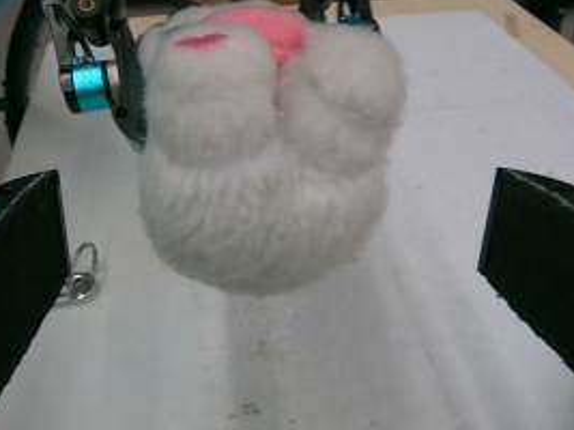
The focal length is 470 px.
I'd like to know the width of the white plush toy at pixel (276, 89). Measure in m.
The white plush toy at pixel (276, 89): about 0.041 m.
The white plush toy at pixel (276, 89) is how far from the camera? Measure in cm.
7.8 cm, roughly.
